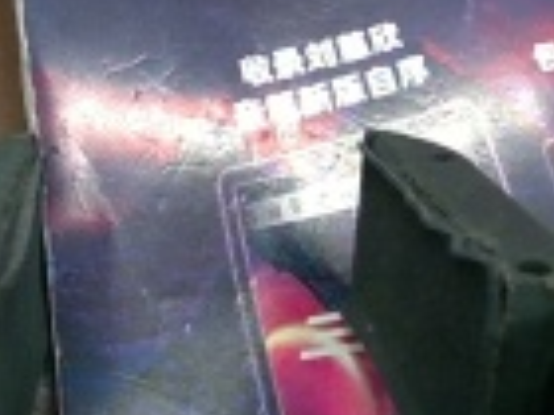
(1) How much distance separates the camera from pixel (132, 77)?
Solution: 0.10 m
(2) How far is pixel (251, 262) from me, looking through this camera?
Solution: 0.10 m
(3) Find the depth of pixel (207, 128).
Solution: 0.10 m
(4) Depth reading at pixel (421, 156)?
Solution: 0.09 m
